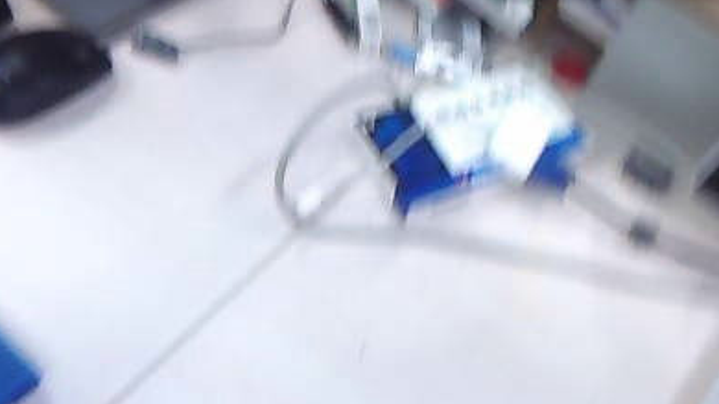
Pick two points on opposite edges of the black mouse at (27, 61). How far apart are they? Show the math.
Actual size ≈ 5.9 cm
Opposite edges: (15, 35), (50, 106)
Apparent size = √((50 − 15)² + (106 − 35)²) = 79 px
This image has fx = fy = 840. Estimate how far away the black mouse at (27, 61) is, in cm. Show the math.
Distance from the camera = focal length × actual size / apparent size = 840 × 5.9 / 79 = 62.7 cm
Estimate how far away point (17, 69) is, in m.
0.613
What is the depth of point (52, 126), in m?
0.634
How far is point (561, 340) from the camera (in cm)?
65.4
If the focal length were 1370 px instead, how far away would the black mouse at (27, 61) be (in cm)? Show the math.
Distance from the camera = focal length × actual size / apparent size = 1370 × 5.9 / 79 = 102.3 cm
